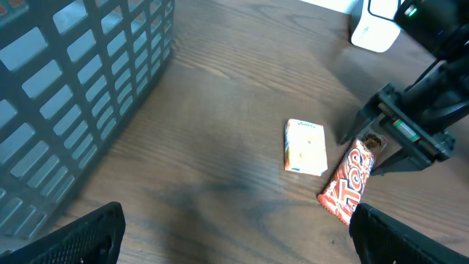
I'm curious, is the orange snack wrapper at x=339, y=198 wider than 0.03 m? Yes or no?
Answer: yes
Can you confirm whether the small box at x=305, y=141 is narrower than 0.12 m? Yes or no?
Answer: yes
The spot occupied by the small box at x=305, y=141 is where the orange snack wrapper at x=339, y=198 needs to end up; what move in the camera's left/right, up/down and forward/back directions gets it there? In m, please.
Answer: 0.039 m left; 0.072 m up; 0.021 m forward
